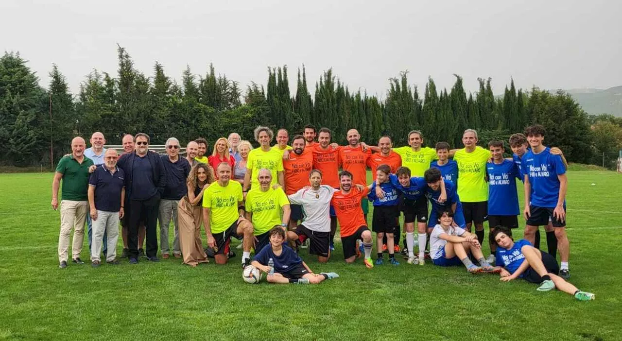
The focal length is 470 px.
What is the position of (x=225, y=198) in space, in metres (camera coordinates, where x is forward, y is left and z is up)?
(6.66, 1.20, -0.39)

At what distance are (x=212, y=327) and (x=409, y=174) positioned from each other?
3.58 metres

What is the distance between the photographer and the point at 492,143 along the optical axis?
6.64 m

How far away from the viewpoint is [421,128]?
42.3 meters

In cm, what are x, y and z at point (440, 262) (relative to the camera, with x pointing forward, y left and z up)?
(633, -173, -123)

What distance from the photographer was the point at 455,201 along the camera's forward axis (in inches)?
257

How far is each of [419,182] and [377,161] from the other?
3.47 feet

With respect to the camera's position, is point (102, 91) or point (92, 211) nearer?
point (92, 211)

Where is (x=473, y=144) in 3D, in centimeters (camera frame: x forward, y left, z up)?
(678, -233, 38)

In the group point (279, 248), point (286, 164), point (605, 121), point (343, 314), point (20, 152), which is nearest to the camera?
point (343, 314)

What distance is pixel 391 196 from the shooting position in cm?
672

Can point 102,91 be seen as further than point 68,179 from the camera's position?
Yes

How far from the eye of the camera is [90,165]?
257 inches

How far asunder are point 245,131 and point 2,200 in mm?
23946

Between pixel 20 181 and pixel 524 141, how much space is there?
25526mm

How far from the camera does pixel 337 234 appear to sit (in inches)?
363

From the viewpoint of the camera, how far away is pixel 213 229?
6.66 metres

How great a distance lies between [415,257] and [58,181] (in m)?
5.09

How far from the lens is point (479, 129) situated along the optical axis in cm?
4241

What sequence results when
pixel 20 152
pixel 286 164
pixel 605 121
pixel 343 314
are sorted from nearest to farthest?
pixel 343 314
pixel 286 164
pixel 20 152
pixel 605 121

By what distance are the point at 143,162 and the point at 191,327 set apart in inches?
131

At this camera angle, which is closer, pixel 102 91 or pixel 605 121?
pixel 102 91

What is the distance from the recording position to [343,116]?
135 ft
